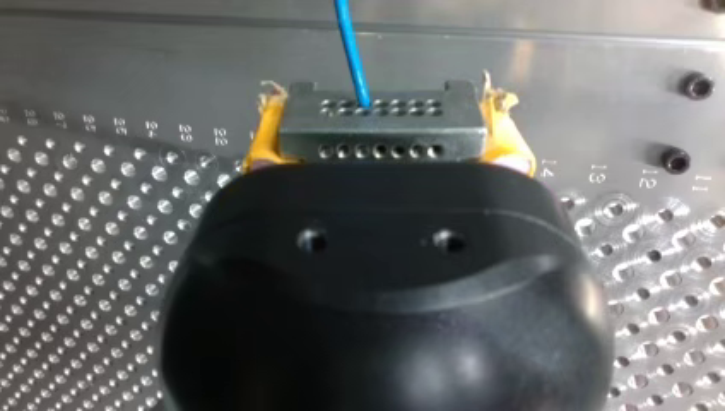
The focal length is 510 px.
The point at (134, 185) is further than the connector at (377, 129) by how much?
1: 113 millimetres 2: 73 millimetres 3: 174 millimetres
3
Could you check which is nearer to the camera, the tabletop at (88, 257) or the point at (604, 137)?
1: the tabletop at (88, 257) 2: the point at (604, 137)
2
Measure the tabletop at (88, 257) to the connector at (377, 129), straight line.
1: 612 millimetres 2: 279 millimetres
2
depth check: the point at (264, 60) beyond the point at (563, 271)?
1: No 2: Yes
2
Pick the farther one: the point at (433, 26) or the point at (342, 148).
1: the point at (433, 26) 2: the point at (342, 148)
1
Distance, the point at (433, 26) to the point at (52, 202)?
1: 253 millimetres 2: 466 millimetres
1
